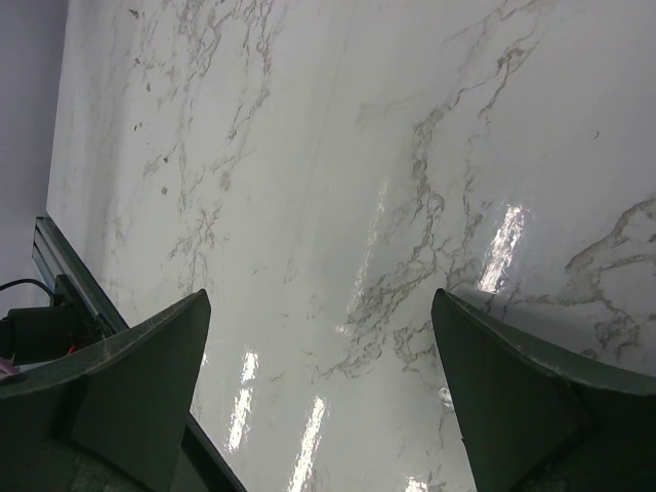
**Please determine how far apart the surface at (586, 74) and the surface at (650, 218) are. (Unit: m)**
Roughly 0.047 m.

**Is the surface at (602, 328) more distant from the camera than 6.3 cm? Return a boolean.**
True

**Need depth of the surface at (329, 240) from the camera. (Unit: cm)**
It's about 19.6 cm away.

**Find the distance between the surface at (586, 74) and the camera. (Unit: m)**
0.121 m, roughly.

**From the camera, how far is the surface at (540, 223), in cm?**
Looks like 12.9 cm.

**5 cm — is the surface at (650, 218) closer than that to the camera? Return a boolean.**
False

